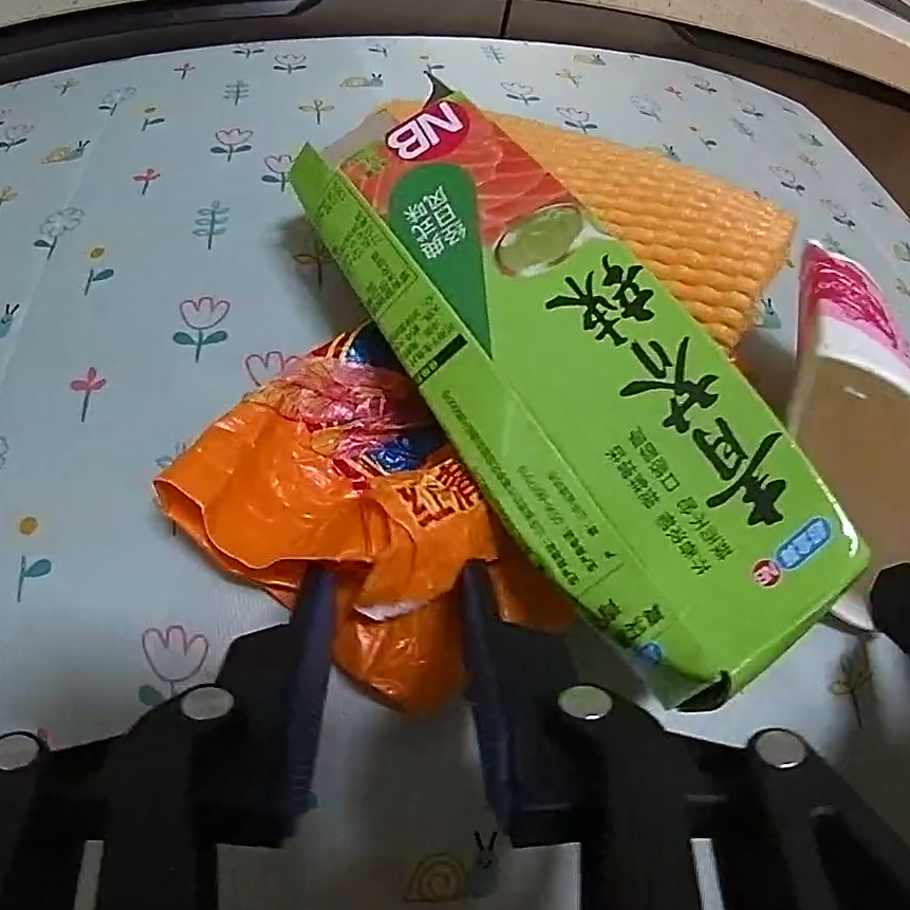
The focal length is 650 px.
1. Pick the farther one: the orange wrapper at (330, 465) or the green carton at (624, 451). Answer in a sentence.
I'd go with the orange wrapper.
2. Determine the physical width of the green carton at (624, 451). (in inches) Tell me briefly.
2.1 in or so.
3. Taking depth into account, what's the distance between the green carton at (624, 451) and the orange wrapper at (330, 465) (inches)? Tell me briefly.
Just about 2.4 in.
